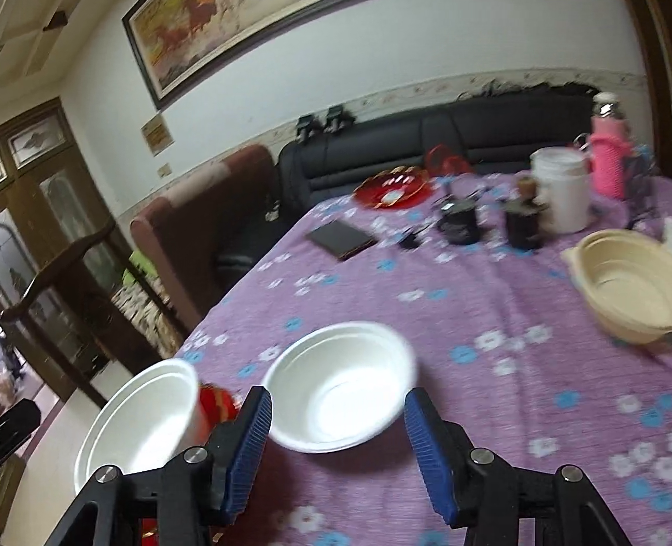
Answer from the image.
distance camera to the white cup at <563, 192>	33.5 centimetres.
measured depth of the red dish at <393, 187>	68.8 centimetres.
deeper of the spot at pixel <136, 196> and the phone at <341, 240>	The spot at pixel <136, 196>.
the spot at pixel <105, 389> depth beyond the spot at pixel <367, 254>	142.8 centimetres.
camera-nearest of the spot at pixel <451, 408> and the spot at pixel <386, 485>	The spot at pixel <386, 485>.
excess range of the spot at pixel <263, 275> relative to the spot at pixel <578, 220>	19.0 centimetres.
